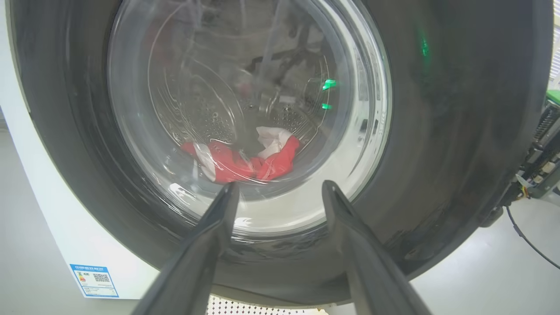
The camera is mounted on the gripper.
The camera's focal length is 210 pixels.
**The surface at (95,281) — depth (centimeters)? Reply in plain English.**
Roughly 40.7 cm from the viewpoint.

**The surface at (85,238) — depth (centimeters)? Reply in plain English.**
Roughly 34.7 cm from the viewpoint.

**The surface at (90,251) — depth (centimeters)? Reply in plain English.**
Roughly 36.4 cm from the viewpoint.

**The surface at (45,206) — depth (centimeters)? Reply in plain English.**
Roughly 30.6 cm from the viewpoint.

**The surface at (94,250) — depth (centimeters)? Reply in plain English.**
Roughly 36.1 cm from the viewpoint.

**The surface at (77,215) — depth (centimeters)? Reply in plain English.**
Roughly 32.1 cm from the viewpoint.

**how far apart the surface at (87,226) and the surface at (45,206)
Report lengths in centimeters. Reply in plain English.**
I get 6.5 cm.

